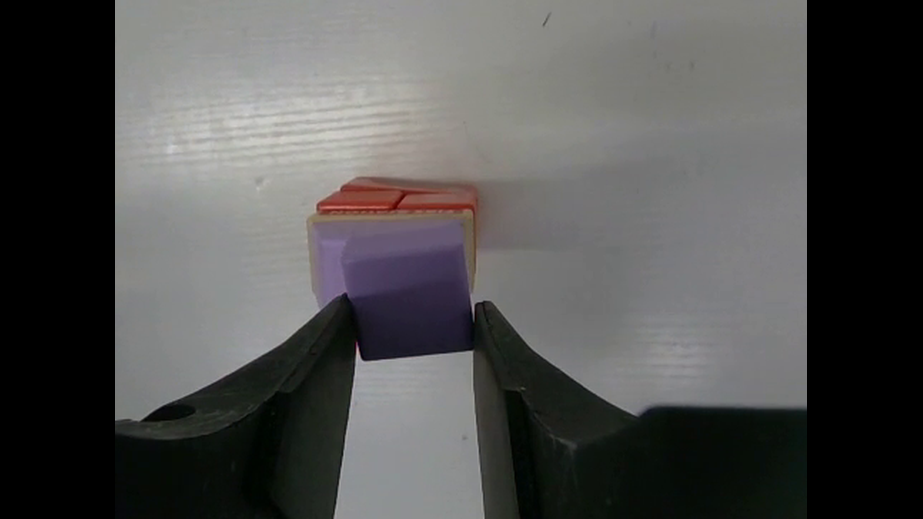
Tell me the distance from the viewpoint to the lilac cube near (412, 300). 13.9 centimeters.
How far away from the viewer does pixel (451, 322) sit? 14.3 centimeters.
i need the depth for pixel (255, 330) 28.8 centimeters.
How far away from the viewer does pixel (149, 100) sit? 26.0 centimeters.
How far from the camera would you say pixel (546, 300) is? 27.8 centimeters.
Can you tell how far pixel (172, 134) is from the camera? 26.4 centimeters.
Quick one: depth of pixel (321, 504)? 10.5 centimeters.
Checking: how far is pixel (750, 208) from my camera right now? 26.3 centimeters.
